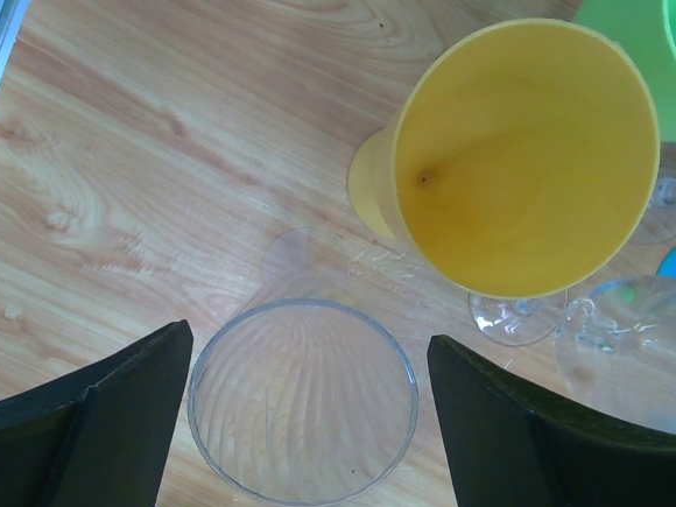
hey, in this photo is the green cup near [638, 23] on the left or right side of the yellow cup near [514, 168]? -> right
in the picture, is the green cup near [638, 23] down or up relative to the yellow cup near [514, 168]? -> up
